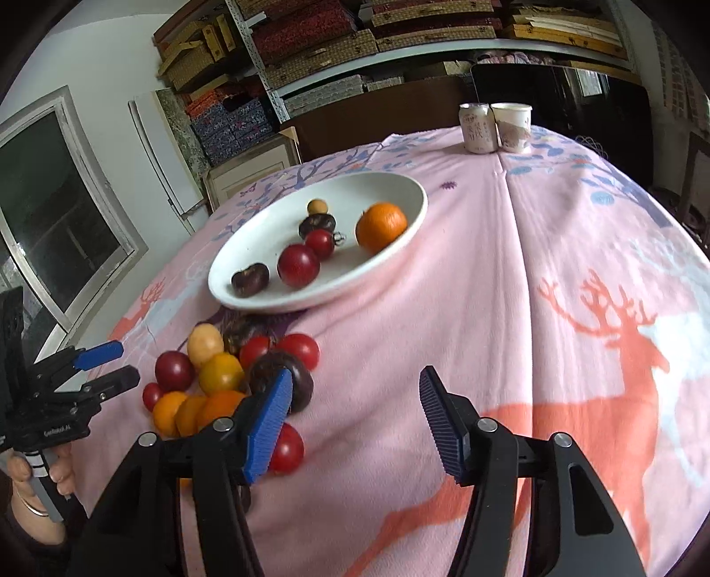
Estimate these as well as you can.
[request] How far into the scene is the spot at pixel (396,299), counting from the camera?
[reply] Roughly 21.1 cm
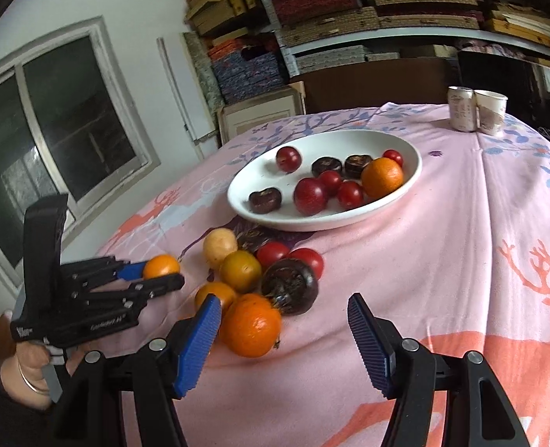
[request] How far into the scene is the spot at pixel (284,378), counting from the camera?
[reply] Roughly 13.1 cm
